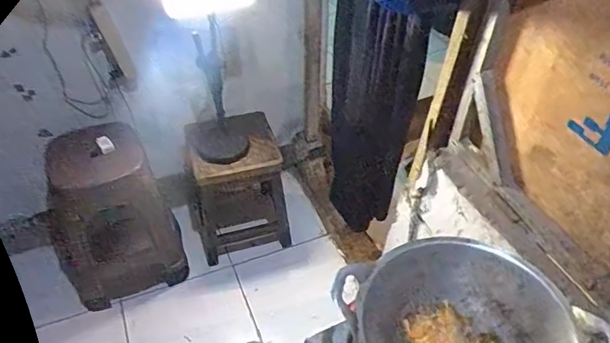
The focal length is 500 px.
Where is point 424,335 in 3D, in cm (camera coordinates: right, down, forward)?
(18.3, 25.2, 77.1)

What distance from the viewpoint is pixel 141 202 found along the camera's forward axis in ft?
5.90

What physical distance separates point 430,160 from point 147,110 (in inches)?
37.88

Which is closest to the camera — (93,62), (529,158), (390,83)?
(529,158)

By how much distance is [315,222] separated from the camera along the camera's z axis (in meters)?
2.17

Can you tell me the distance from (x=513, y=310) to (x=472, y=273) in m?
0.08

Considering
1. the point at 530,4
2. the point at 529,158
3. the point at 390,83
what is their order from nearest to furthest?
the point at 530,4, the point at 529,158, the point at 390,83

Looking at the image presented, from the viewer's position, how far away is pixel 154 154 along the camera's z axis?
1713 millimetres

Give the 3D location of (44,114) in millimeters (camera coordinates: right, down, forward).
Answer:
(-840, -185, 1619)

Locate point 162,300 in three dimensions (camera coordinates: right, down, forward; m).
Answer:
(-0.514, 0.467, 1.815)

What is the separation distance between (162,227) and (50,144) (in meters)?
0.48

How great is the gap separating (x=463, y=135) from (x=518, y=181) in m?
0.18

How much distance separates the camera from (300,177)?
7.514 feet

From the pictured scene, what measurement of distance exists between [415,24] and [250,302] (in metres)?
1.09

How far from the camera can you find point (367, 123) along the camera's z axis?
2.00 metres

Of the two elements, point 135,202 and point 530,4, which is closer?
point 530,4

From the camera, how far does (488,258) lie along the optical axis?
806 millimetres

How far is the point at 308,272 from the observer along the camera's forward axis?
1892mm

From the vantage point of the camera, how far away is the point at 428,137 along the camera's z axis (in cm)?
123.8

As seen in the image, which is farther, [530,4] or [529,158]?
[529,158]

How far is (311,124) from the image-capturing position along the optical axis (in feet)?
7.48

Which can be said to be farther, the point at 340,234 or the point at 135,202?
the point at 340,234

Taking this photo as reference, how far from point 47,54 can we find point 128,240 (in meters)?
0.70
